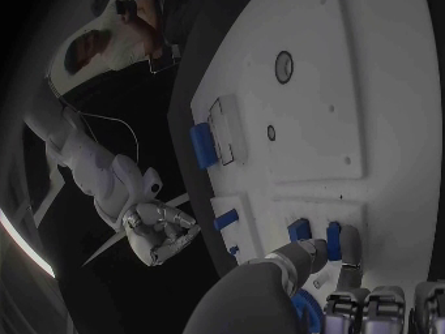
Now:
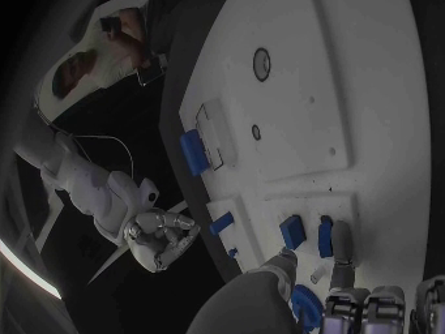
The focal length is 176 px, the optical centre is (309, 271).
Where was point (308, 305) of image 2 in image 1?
[310, 312]
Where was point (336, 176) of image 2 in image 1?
[348, 185]
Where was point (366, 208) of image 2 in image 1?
[375, 218]
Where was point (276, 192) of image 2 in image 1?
[285, 194]
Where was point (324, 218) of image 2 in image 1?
[332, 223]
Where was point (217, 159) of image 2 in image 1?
[227, 155]
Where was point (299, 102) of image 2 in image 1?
[319, 109]
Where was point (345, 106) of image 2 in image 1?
[363, 119]
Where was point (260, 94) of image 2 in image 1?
[279, 96]
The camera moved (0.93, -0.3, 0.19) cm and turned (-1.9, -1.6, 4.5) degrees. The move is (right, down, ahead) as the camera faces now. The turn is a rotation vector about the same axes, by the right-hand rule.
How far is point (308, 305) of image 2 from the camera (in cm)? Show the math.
In image 1: (310, 312)
Lens distortion: too large to triangulate
Depth ≈ 23.5 cm
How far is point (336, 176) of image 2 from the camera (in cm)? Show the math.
In image 1: (348, 185)
Lens distortion: too large to triangulate
Depth ≈ 12.5 cm
